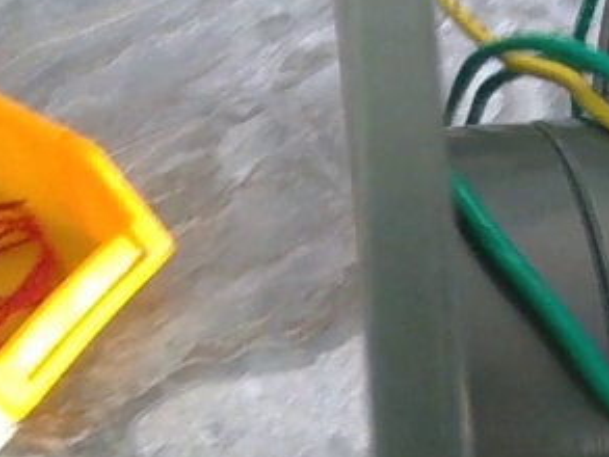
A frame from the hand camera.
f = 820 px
Which one is farther, camera-wise: point (541, 383) or the yellow bin seen at (88, 323)?
Answer: The yellow bin seen at (88, 323).
Which one is farther, camera-wise: point (294, 5) or point (50, 131)?
Answer: Point (294, 5).
Which one is farther, camera-wise: point (560, 379) or point (96, 194)?
Answer: Point (96, 194).
If I'm looking through this camera, how far away is point (167, 167)? I need it in centimetres.
Answer: 51.9 centimetres.
